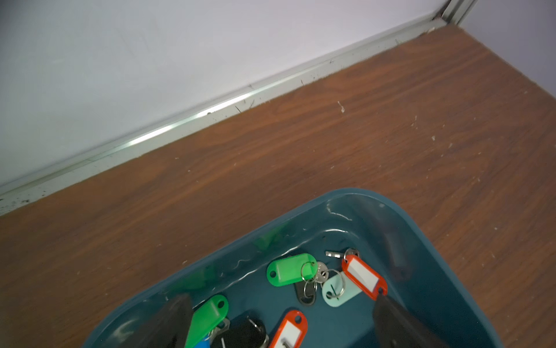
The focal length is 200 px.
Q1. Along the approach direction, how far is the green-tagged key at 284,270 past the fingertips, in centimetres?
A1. 7.0

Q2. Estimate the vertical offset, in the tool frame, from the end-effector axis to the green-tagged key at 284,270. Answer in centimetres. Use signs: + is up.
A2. -6.0

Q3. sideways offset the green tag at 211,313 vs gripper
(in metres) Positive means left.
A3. 0.058

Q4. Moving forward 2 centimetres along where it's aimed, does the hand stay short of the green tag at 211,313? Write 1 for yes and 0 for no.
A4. 1

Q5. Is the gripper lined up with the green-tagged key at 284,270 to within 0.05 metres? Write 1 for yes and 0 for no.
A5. 0

